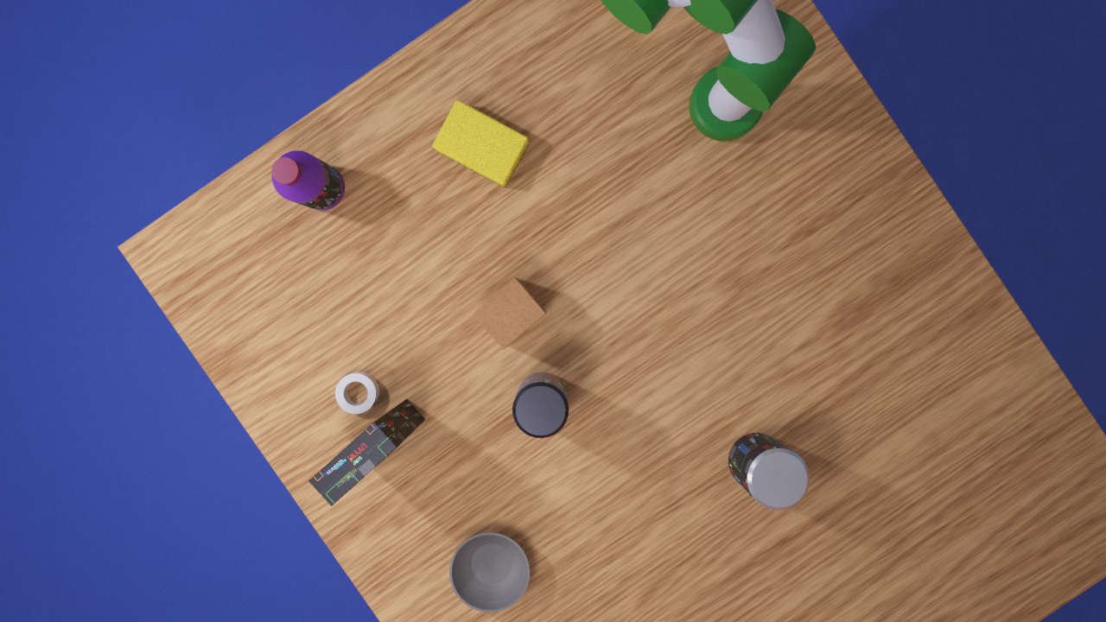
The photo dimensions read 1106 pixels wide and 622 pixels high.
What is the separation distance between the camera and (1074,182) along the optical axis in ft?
5.85

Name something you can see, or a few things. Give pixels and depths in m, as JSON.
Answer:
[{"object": "bowl", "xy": [489, 572], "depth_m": 1.019}, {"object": "box", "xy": [509, 313], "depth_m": 0.941}]

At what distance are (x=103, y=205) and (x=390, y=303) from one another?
1162 millimetres

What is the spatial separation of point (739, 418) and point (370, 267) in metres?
0.53

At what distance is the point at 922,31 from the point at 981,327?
105.2 cm

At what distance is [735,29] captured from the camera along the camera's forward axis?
28.91 inches

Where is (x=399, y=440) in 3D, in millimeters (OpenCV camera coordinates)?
(-172, 145, 860)

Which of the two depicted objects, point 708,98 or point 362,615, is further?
point 362,615

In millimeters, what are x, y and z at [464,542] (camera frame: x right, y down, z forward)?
(-114, 297, 987)

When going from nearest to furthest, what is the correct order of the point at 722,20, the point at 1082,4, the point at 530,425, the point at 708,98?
the point at 722,20 → the point at 530,425 → the point at 708,98 → the point at 1082,4

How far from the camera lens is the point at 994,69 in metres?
1.78

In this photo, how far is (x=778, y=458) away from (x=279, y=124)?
1395 mm

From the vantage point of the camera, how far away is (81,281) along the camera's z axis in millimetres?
1794

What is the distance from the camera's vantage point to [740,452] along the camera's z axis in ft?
3.18

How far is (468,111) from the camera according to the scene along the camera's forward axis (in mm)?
975

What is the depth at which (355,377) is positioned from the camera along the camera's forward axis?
99.9 centimetres

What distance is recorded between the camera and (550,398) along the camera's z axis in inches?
35.24
